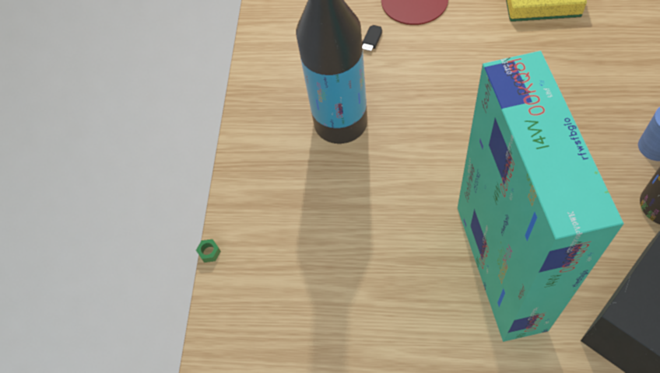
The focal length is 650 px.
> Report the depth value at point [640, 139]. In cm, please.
Estimated at 84.5 centimetres.
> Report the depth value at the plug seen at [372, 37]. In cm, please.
Estimated at 97.2 centimetres.
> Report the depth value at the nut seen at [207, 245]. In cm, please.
Estimated at 83.5 centimetres.
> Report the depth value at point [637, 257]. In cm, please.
Estimated at 78.3 centimetres.
